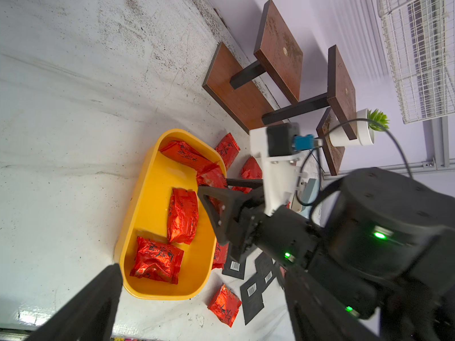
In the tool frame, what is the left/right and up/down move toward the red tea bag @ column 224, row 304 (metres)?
right by 0.04 metres, down by 0.34 metres
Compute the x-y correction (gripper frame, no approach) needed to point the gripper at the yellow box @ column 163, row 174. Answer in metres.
left by 0.08 metres, down by 0.09 metres
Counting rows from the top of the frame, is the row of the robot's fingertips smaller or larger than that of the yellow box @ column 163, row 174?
larger
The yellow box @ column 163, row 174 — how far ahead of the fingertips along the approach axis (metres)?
0.26 metres
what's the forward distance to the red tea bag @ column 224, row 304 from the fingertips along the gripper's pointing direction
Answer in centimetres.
18 centimetres
